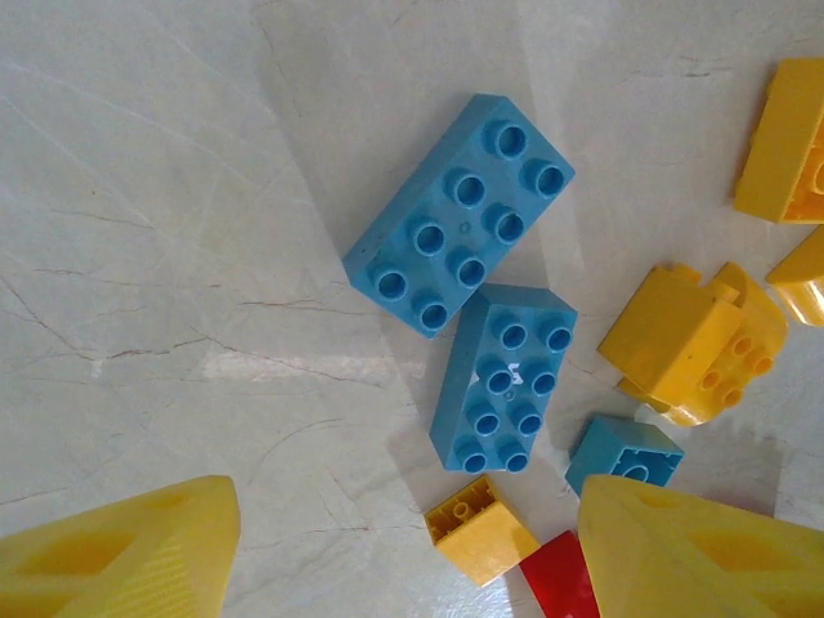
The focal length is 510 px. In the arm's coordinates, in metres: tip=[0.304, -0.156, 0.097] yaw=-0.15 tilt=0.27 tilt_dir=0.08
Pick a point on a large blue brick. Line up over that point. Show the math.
Large blue brick: pixel (457, 213)
Where the gripper would land: (341, 329)
Error right in the picture ≈ 0.030 m
Error up in the picture ≈ 0.040 m
Picture right, in the arm's axes = (cos(yaw), sin(yaw)) = (cos(-0.15), sin(-0.15)) = (0.989, -0.149)
Picture up, in the arm's axes = (-sin(yaw), cos(yaw)) = (0.149, 0.989)
Move = error right × picture right + error up × picture up = 0.030 × (0.989, -0.149) + 0.040 × (0.149, 0.989) = (0.036, 0.035) m
New position = tip + move = (0.304, -0.156) + (0.036, 0.035) = (0.340, -0.121) m
Distance to move = √(0.036² + 0.035²) = 0.050 m
Lined up to begin with (within 0.02 m)? 0.050 ≥ 0.02, so no
